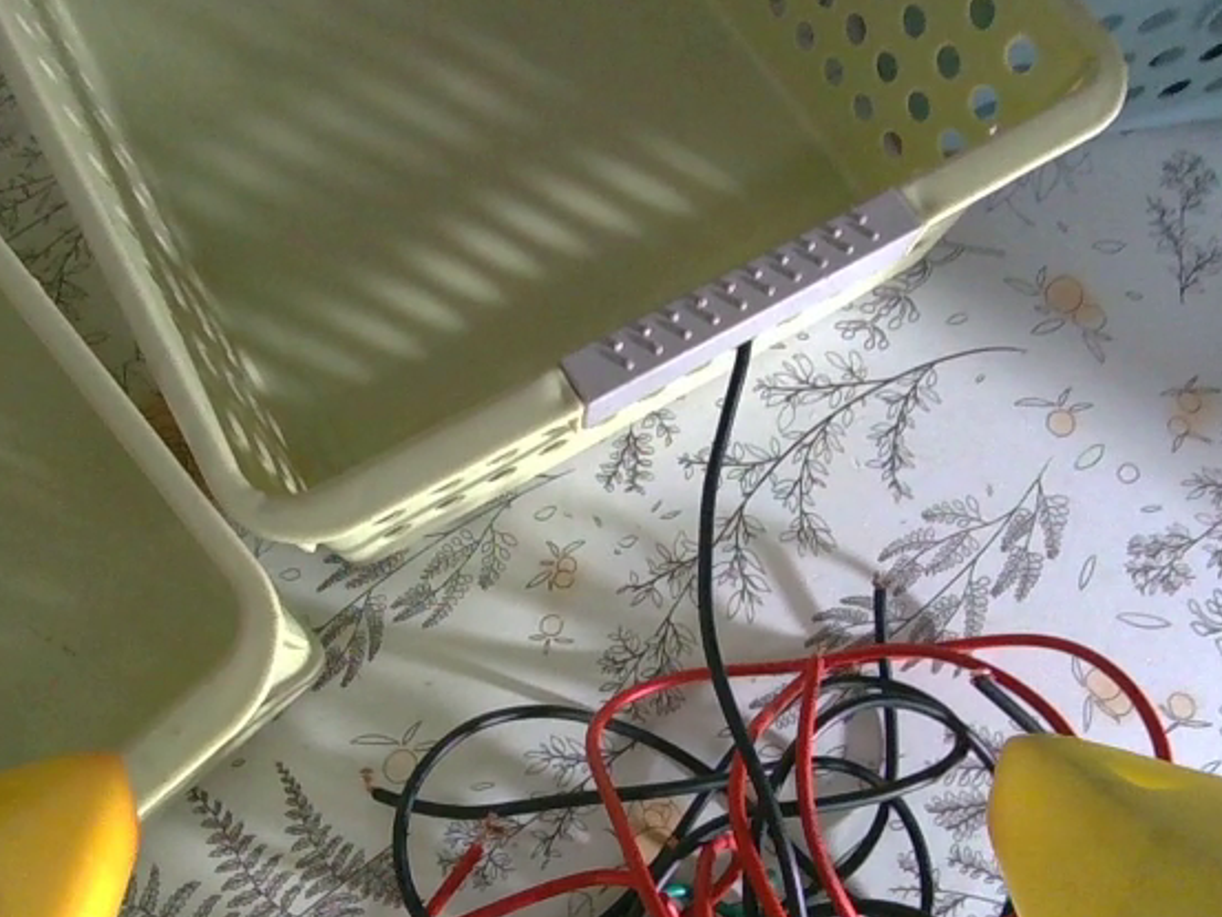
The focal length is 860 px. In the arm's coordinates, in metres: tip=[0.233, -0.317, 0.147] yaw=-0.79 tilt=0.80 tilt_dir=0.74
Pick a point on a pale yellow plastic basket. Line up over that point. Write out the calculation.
Pale yellow plastic basket: pixel (429, 208)
Going straight down, the gripper lands at: (537, 787)
Error right in the picture ≈ -0.030 m
Error up in the picture ≈ 0.165 m
Picture right, in the arm's axes = (cos(yaw), sin(yaw)) = (cos(-0.79), sin(-0.79)) = (0.704, -0.710)
Picture up, in the arm's axes = (-sin(yaw), cos(yaw)) = (0.710, 0.704)
Move = error right * picture right + error up * picture up = -0.030 * (0.704, -0.710) + 0.165 * (0.710, 0.704) = (0.096, 0.137) m
Goal = tip + move = (0.233, -0.317) + (0.096, 0.137) = (0.329, -0.180) m
Length of the move = sqrt(0.096^2 + 0.137^2) = 0.167 m
Lined up before the move (within 0.02 m)? 0.167 >= 0.02, so no
